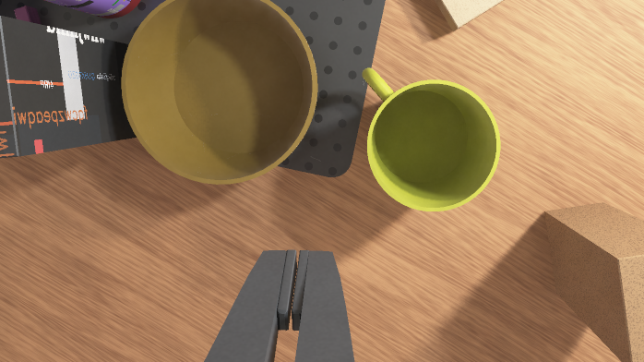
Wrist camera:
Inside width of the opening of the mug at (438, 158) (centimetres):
9 centimetres
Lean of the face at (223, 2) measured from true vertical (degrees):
13°
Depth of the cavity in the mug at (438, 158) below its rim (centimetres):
10 centimetres
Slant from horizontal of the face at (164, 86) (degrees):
68°
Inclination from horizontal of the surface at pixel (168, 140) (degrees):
77°
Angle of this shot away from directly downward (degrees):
10°
